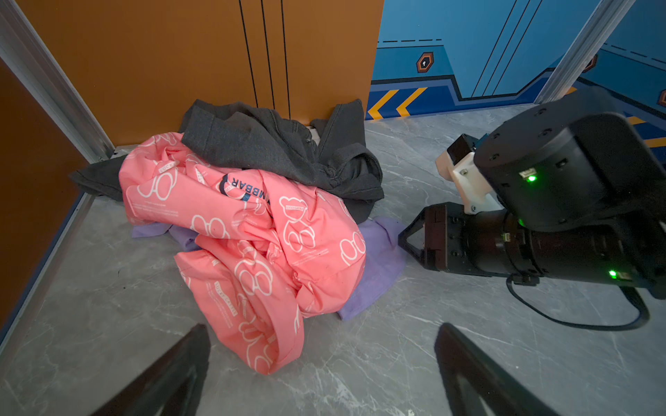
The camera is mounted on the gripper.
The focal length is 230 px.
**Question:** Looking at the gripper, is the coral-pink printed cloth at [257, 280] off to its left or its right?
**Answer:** left

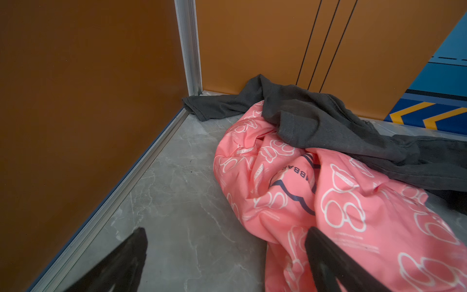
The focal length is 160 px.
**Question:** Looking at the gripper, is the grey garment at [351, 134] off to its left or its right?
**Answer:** right

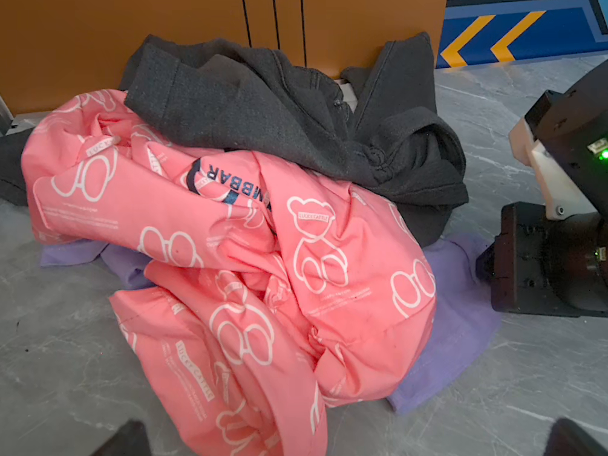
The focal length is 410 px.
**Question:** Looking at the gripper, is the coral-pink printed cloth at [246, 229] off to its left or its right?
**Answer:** left

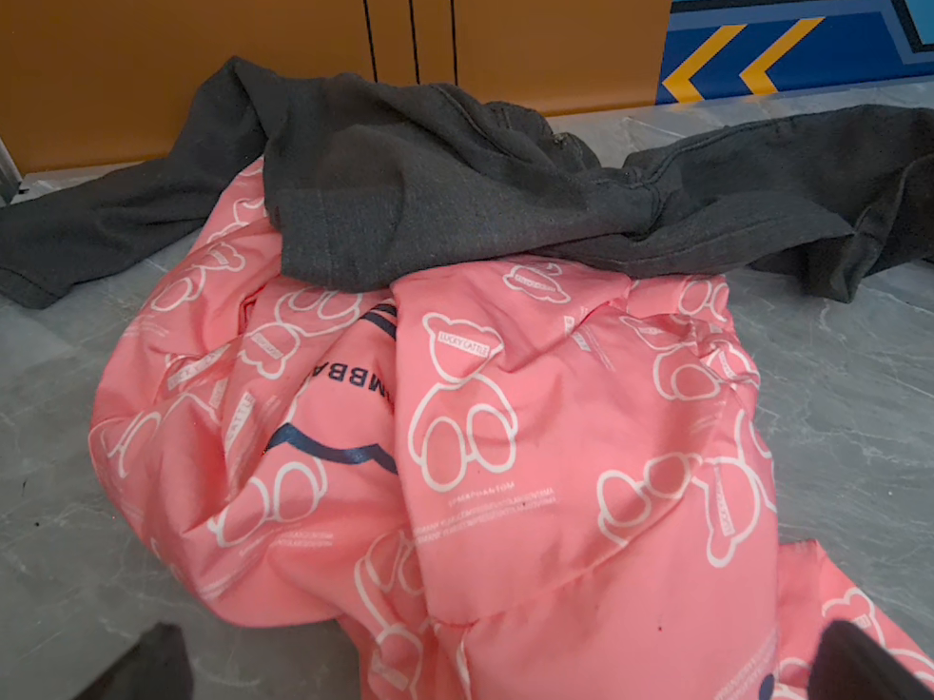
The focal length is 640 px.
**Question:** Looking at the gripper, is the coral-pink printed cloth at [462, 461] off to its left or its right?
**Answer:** left

